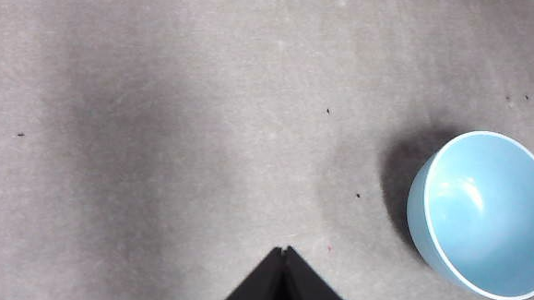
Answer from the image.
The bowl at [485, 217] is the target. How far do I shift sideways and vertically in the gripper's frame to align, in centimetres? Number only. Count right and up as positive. +16.6, -8.3
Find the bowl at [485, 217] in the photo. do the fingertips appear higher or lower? lower
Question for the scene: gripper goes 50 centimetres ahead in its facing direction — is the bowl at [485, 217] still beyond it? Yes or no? no
